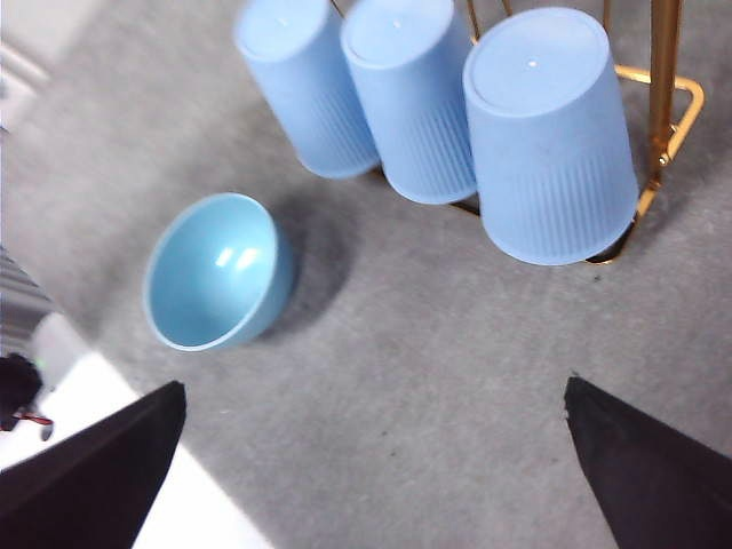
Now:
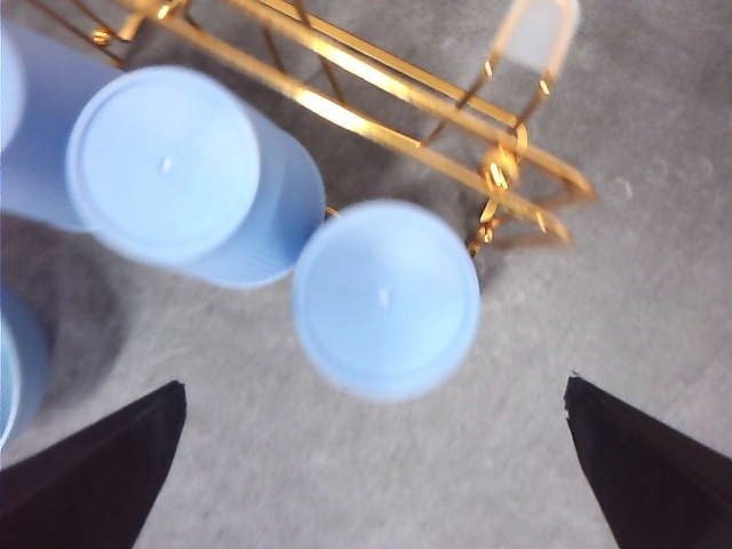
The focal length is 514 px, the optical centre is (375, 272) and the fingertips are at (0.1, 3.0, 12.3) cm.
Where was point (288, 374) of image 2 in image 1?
[470, 306]
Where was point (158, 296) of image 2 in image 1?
[374, 246]
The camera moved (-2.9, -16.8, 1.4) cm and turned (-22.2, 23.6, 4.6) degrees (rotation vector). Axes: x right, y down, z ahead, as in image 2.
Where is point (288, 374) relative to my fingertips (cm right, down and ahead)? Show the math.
In image 1: (470, 306)
Lens distortion: small
Without the rotation = (470, 306) rotated by (22.2, -23.6, -4.6) degrees = (246, 98)
Disparity in y = 98 - 374 = -276 px
Pixels from centre = 98 - 272 = -174 px
Depth = (focal length * move down - pixels from centre * move ahead) / disparity = (514 * (-16.8) - (-174) * 1.4) / (-276) = (-8635.2 - (-243.6)) / (-276) = -8391.6 / (-276) = 30.4 cm
Right of the camera = (x - centre x) * depth / focal length = (288 - 375) * 30.4 / 514 = -5.1 cm
Down from the camera = (y - centre y) * depth / focal length = (374 - 272) * 30.4 / 514 = 6.0 cm
Offset = (right, down, depth) - fingertips = (-5.1, 6.0, 30.4) - (0.1, 3.0, 12.3) = (-5.2, 3.0, 18.1) cm
Between the fingers? no
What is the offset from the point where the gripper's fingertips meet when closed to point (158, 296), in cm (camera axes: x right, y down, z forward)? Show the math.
In image 1: (374, 246)
Lens distortion: small
Without the rotation = (374, 246) rotated by (22.2, -23.6, -4.6) degrees = (121, 24)
Disparity in y = 24 - 296 = -272 px
Pixels from centre = 24 - 272 = -248 px
Depth = (focal length * move down - pixels from centre * move ahead) / disparity = (514 * (-16.8) - (-248) * 1.4) / (-272) = (-8635.2 - (-347.2)) / (-272) = -8288 / (-272) = 30.5 cm
Right of the camera = (x - centre x) * depth / focal length = (158 - 375) * 30.5 / 514 = -12.9 cm
Down from the camera = (y - centre y) * depth / focal length = (296 - 272) * 30.5 / 514 = 1.4 cm
Offset = (right, down, depth) - fingertips = (-12.9, 1.4, 30.5) - (0.1, 3.0, 12.3) = (-13.0, -1.6, 18.2) cm
Between the fingers? no
